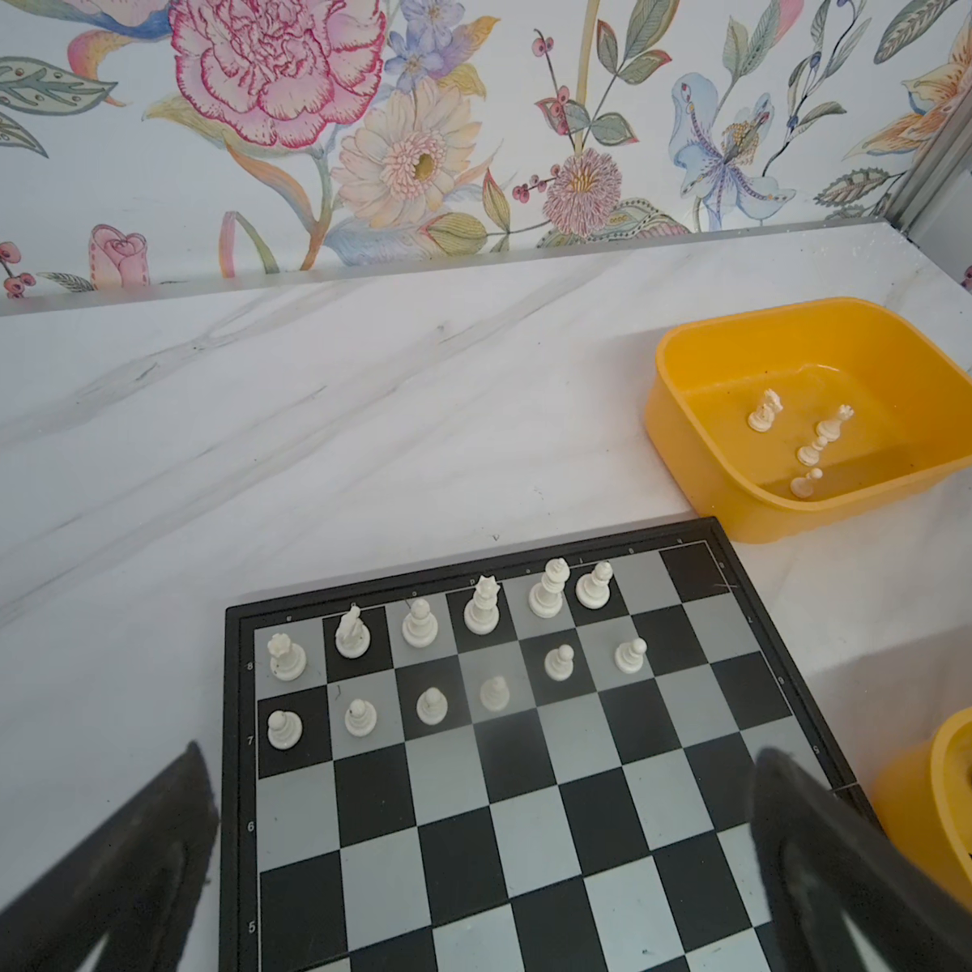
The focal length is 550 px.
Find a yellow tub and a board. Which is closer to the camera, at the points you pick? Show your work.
Yellow tub: at (833, 352), depth ≈ 48.7 cm
Board: at (535, 835), depth ≈ 26.1 cm
Depths: 26.1 < 48.7
Answer: board
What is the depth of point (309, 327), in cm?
47.0
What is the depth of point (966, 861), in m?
0.234
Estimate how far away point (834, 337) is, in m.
0.478
